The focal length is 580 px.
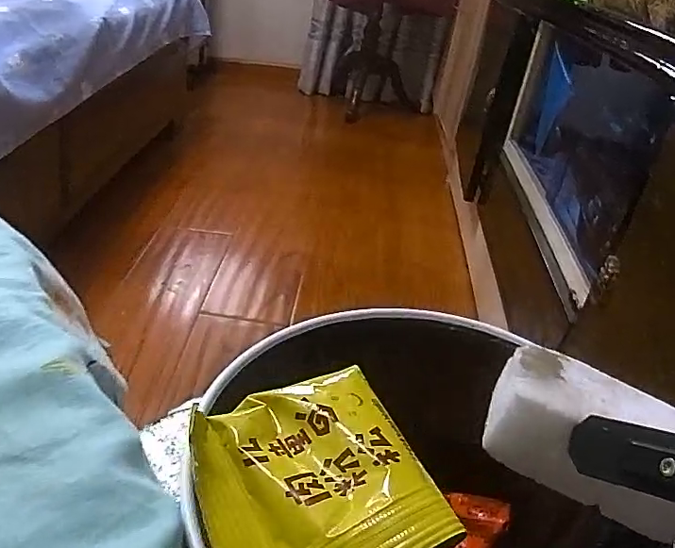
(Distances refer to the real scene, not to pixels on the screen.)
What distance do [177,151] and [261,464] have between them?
1632 millimetres

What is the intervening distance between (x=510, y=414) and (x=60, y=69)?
994 mm

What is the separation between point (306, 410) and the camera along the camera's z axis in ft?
0.38

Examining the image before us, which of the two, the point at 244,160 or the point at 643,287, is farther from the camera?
the point at 244,160

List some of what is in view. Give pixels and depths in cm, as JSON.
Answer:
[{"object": "crinkled yellow snack wrapper", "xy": [321, 512], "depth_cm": 9.7}]

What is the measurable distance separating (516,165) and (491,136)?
0.15 meters

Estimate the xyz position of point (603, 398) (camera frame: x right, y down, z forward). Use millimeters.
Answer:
(90, 38, 180)

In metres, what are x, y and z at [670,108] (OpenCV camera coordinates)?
(0.301, -0.174, 0.468)

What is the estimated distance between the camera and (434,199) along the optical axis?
5.164ft

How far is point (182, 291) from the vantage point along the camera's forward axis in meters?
1.06

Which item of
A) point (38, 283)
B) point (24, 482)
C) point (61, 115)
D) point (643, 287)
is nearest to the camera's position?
point (24, 482)

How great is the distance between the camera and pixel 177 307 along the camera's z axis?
102.8cm

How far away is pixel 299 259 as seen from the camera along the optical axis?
1.22m

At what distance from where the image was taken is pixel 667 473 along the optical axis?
0.415 ft

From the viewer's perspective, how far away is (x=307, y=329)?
26.4cm

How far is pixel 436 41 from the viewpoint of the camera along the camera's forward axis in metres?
2.16

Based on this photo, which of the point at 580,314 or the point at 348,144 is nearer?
the point at 580,314

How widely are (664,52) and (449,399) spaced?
43.8 centimetres
